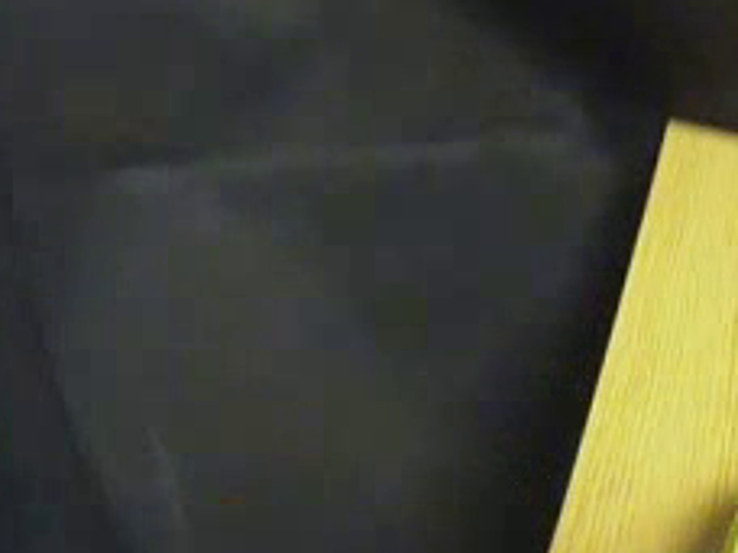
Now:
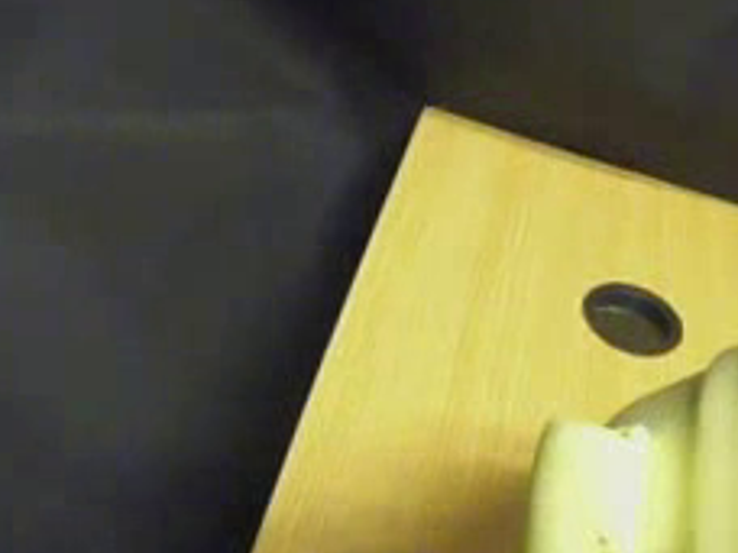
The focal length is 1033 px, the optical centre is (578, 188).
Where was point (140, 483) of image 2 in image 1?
[417, 511]
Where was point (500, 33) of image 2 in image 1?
[737, 40]
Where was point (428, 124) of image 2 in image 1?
[676, 136]
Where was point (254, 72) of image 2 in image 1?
[510, 97]
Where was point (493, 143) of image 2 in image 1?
out of view
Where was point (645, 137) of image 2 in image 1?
out of view
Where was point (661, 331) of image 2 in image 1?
out of view
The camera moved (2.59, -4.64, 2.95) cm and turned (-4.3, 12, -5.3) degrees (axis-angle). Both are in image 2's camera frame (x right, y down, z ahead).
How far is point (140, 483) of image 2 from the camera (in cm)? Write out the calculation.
Same point in image 1: (417, 511)
Lens distortion: too large to triangulate
Depth ≈ 71.5 cm
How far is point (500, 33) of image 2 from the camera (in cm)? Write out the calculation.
Same point in image 1: (737, 40)
Lens distortion: too large to triangulate
Depth ≈ 58.4 cm
